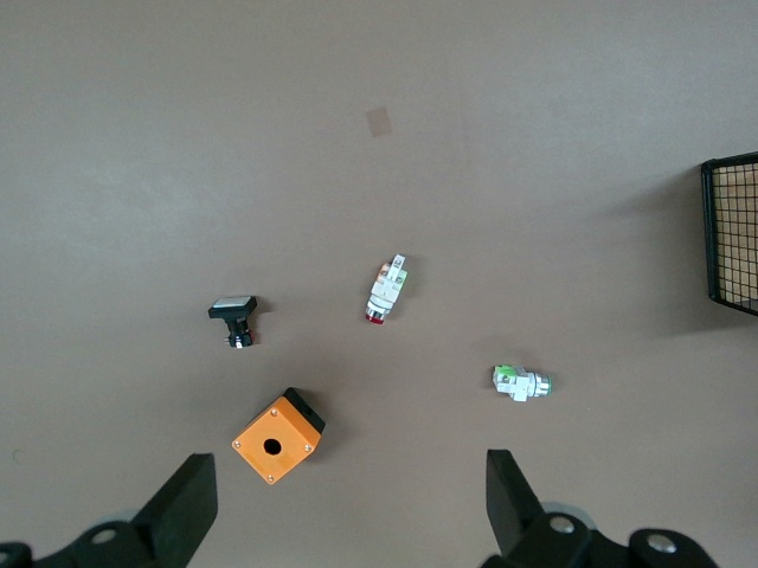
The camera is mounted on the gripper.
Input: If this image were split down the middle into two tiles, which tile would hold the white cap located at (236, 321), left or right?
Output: Left.
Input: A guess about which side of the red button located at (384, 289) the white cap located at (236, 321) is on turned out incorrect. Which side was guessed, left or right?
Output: Right.
